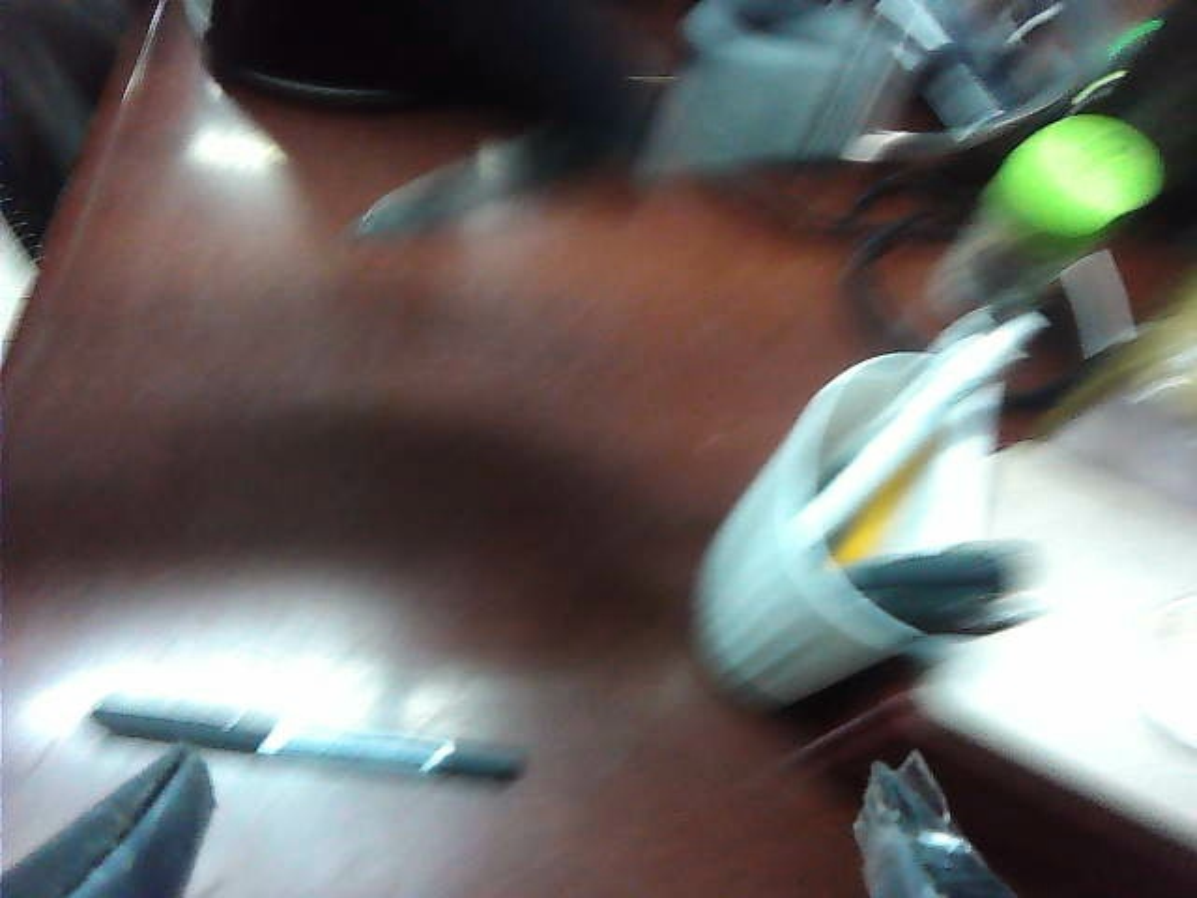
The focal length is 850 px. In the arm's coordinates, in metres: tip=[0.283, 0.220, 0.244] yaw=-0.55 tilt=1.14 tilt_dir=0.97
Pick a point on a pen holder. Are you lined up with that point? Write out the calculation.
Pen holder: at (786, 599)
Going straight down, the gripper lands: below the picture
Offset right in the picture ≈ 0.074 m
Offset up in the picture ≈ 0.080 m
Picture right, in the arm's axes = (cos(yaw), sin(yaw)) = (cos(-0.55), sin(-0.55)) = (0.853, -0.523)
Picture up, in the arm's axes = (-sin(yaw), cos(yaw)) = (0.523, 0.853)
Move = offset right × picture right + offset up × picture up = 0.074 × (0.853, -0.523) + 0.080 × (0.523, 0.853) = (0.105, 0.030) m
Goal = tip + move = (0.283, 0.220) + (0.105, 0.030) = (0.388, 0.250) m
Length of the move = √(0.105² + 0.030²) = 0.109 m
Lined up (within 0.02 m)? 0.109 ≥ 0.02, so no
